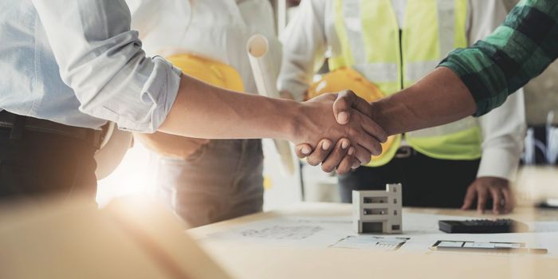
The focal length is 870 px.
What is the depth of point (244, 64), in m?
2.147
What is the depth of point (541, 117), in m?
2.552
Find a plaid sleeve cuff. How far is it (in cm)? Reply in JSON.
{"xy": [477, 78], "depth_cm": 181.9}
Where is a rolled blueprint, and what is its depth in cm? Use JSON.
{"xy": [269, 88], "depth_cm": 208.8}
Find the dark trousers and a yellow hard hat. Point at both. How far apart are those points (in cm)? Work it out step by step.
Dark trousers: pixel (415, 181), depth ~ 212.6 cm
Yellow hard hat: pixel (354, 85), depth ~ 216.7 cm
Difference in the image plane ~ 27.9 cm
Depth difference = 216.7 - 212.6 = 4.1 cm
Total distance = sqrt(difference in the image plane**2 + depth difference**2) = sqrt(27.9**2 + 4.1**2) = 28.2 cm
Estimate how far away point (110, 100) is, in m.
1.419
